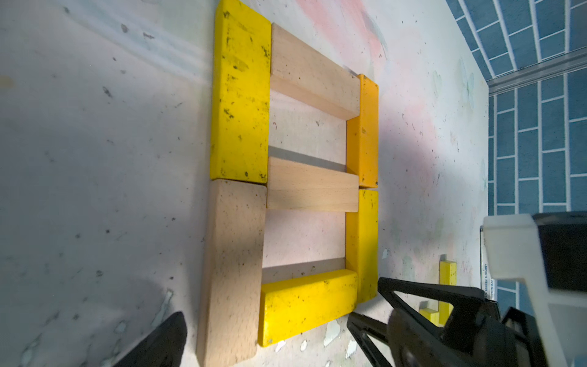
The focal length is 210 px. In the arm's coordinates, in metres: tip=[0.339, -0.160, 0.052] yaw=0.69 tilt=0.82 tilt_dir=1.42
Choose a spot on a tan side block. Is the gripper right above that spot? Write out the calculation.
Tan side block: at (233, 253)
Spot straight below the gripper: (258, 294)
Error right in the picture ~ -0.016 m
Error up in the picture ~ 0.023 m
Picture right, in the arm's axes = (cos(yaw), sin(yaw)) = (cos(0.69), sin(0.69)) = (0.771, 0.637)
Picture up, in the arm's axes = (-sin(yaw), cos(yaw)) = (-0.637, 0.771)
Move = error right * picture right + error up * picture up = -0.016 * (0.771, 0.637) + 0.023 * (-0.637, 0.771) = (-0.027, 0.008) m
New position = tip + move = (0.339, -0.160) + (-0.027, 0.008) = (0.312, -0.152) m
Distance to move = sqrt((-0.027)**2 + 0.008**2) = 0.028 m
Lined up (within 0.02 m)? 0.028 >= 0.02, so no
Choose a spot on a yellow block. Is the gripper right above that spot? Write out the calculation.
Yellow block: at (239, 147)
Spot straight below the gripper: (258, 294)
Error right in the picture ~ -0.013 m
Error up in the picture ~ 0.075 m
Picture right, in the arm's axes = (cos(yaw), sin(yaw)) = (cos(0.69), sin(0.69)) = (0.771, 0.637)
Picture up, in the arm's axes = (-sin(yaw), cos(yaw)) = (-0.637, 0.771)
Move = error right * picture right + error up * picture up = -0.013 * (0.771, 0.637) + 0.075 * (-0.637, 0.771) = (-0.058, 0.050) m
New position = tip + move = (0.339, -0.160) + (-0.058, 0.050) = (0.281, -0.110) m
Distance to move = sqrt((-0.058)**2 + 0.050**2) = 0.077 m
Lined up (within 0.02 m)? 0.077 >= 0.02, so no
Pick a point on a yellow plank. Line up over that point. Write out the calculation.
Yellow plank: at (361, 233)
Spot straight below the gripper: (258, 294)
Error right in the picture ~ 0.099 m
Error up in the picture ~ 0.024 m
Picture right, in the arm's axes = (cos(yaw), sin(yaw)) = (cos(0.69), sin(0.69)) = (0.771, 0.637)
Picture up, in the arm's axes = (-sin(yaw), cos(yaw)) = (-0.637, 0.771)
Move = error right * picture right + error up * picture up = 0.099 * (0.771, 0.637) + 0.024 * (-0.637, 0.771) = (0.061, 0.082) m
New position = tip + move = (0.339, -0.160) + (0.061, 0.082) = (0.400, -0.078) m
Distance to move = sqrt(0.061**2 + 0.082**2) = 0.102 m
Lined up to begin with (within 0.02 m)? 0.102 >= 0.02, so no
